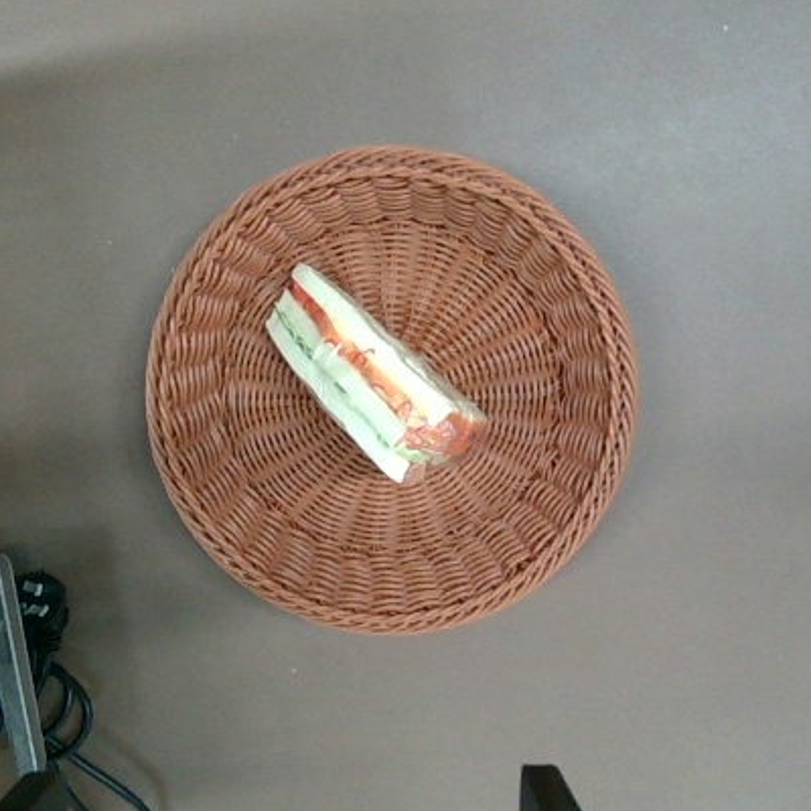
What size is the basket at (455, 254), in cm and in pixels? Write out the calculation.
True span: about 29.2 cm
Opposite edges: (218, 561), (563, 217)
Apparent span = sqrt((563 - 218)^2 + (561 - 217)^2) = 487 px
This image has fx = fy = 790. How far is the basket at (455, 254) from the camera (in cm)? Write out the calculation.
Distance from the camera = focal length * true span / apparent span = 790 * 29.2 / 487 = 47.4 cm
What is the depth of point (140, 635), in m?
0.564
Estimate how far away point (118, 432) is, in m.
0.526
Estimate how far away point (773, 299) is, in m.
0.515
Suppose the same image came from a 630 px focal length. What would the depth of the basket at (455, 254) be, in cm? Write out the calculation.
Distance from the camera = focal length * true span / apparent span = 630 * 29.2 / 487 = 37.8 cm
